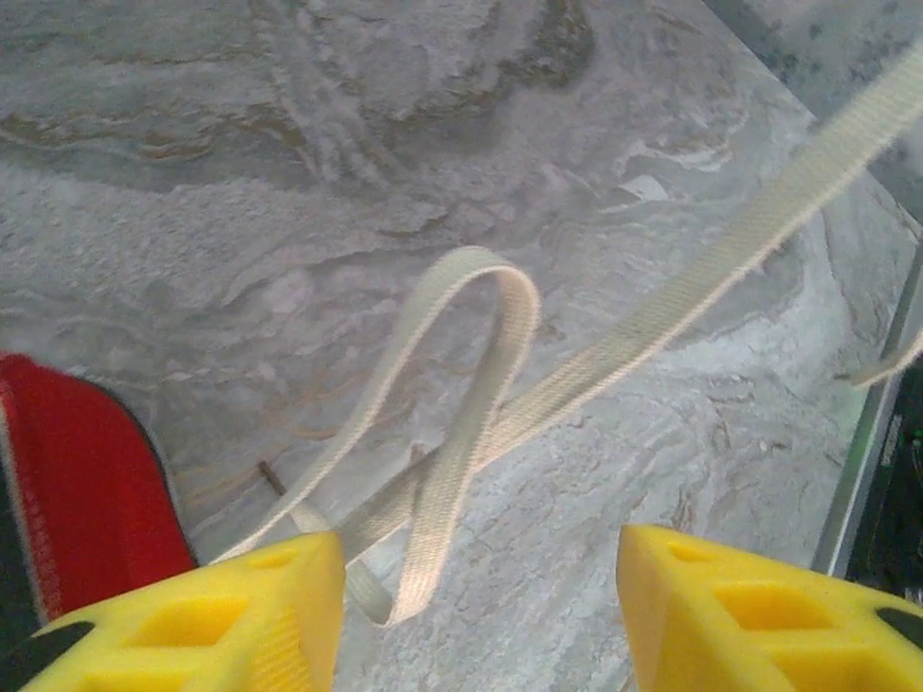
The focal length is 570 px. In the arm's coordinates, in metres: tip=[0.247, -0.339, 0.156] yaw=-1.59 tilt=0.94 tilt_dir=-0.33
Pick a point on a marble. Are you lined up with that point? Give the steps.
Marble: at (235, 179)
Going straight down, the gripper lands at: (394, 573)
Error right in the picture: about -0.062 m
Error up in the picture: about 0.167 m
Picture right, in the arm's axes = (cos(yaw), sin(yaw)) = (cos(-1.59), sin(-1.59)) = (-0.019, -1.000)
Picture up, in the arm's axes = (-sin(yaw), cos(yaw)) = (1.000, -0.019)
Move = error right * picture right + error up * picture up = -0.062 * (-0.019, -1.000) + 0.167 * (1.000, -0.019) = (0.168, 0.059) m
Goal = tip + move = (0.247, -0.339) + (0.168, 0.059) = (0.415, -0.280) m
Distance to move = sqrt(0.168^2 + 0.059^2) = 0.178 m
Lined up (within 0.02 m)? 0.178 >= 0.02, so no
